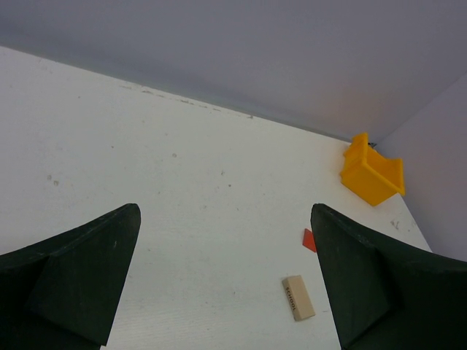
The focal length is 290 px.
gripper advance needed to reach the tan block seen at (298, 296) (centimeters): 6.6
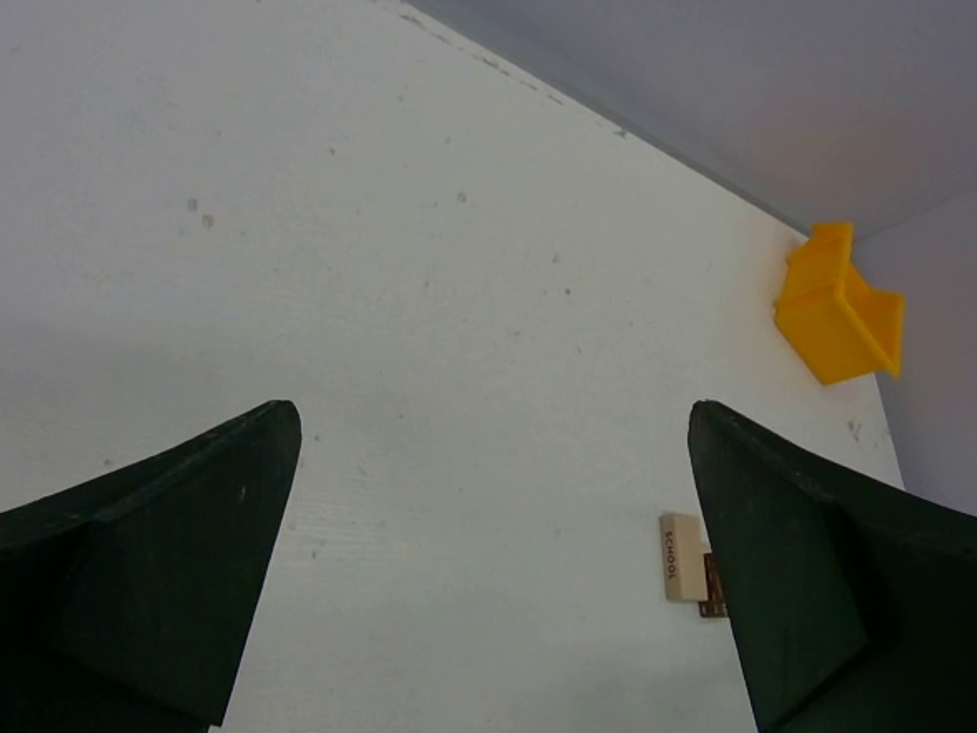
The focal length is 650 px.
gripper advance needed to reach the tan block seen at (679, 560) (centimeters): 10.8
